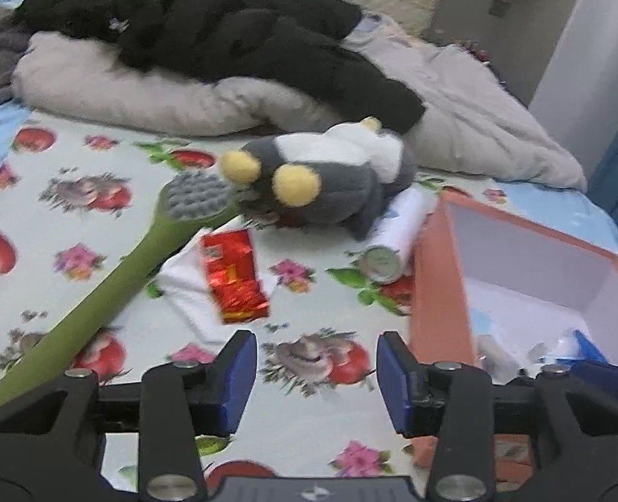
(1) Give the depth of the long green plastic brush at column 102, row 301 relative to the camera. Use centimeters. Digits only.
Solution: 43.8
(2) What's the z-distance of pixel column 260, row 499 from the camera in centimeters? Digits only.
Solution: 5.8
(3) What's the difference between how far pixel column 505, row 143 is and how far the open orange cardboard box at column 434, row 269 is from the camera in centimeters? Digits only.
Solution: 48.8
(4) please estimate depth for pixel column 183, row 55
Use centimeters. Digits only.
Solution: 78.7
